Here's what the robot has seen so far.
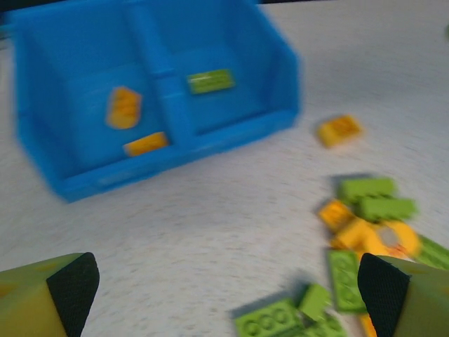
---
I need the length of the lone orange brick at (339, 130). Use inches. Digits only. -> 2.3
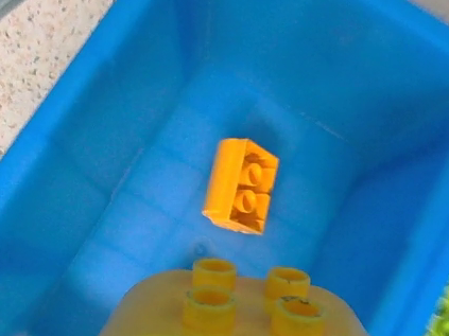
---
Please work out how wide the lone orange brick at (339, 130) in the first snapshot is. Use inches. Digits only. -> 1.5
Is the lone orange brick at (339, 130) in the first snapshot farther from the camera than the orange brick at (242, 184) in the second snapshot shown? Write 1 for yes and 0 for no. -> 1
